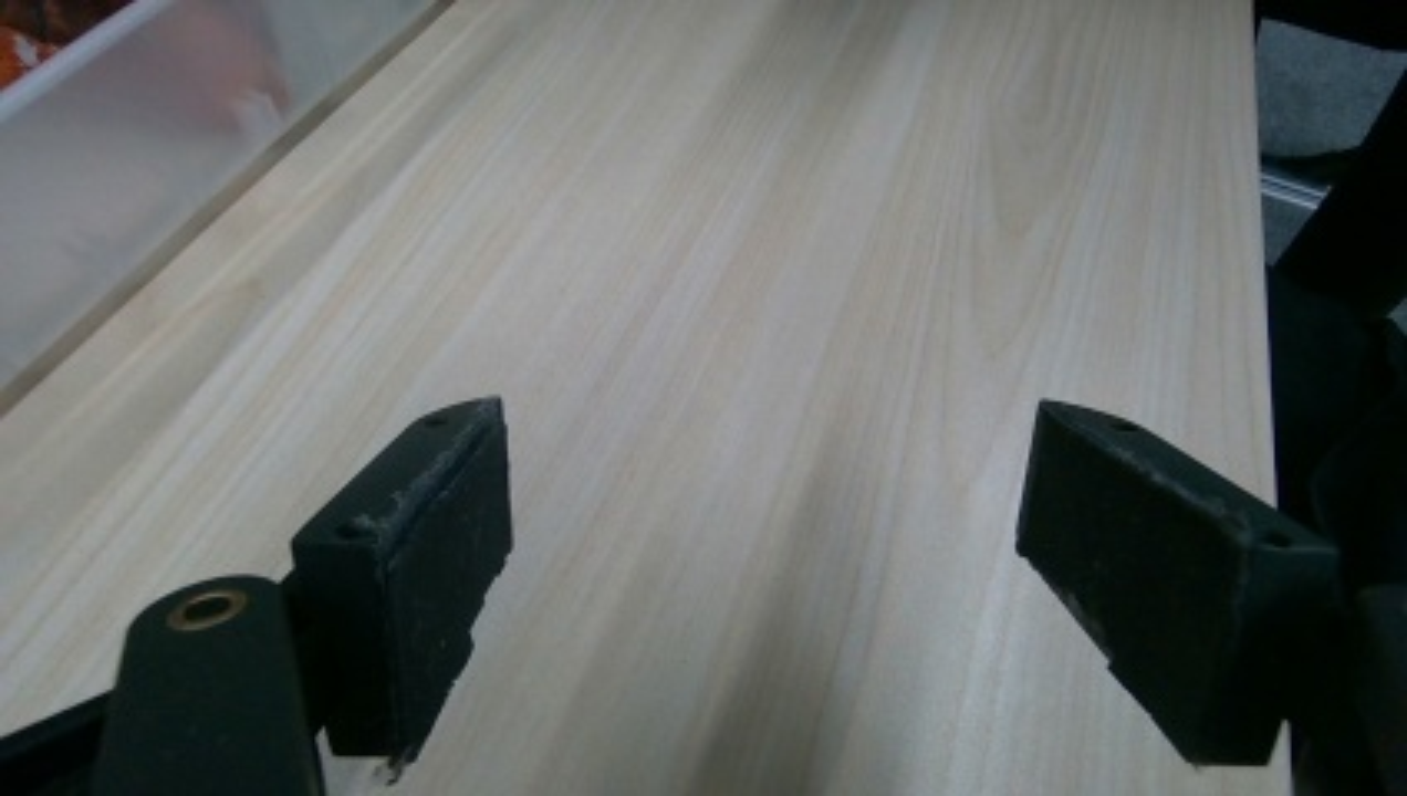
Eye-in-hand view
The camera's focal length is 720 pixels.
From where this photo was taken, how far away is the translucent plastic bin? 14.3 centimetres
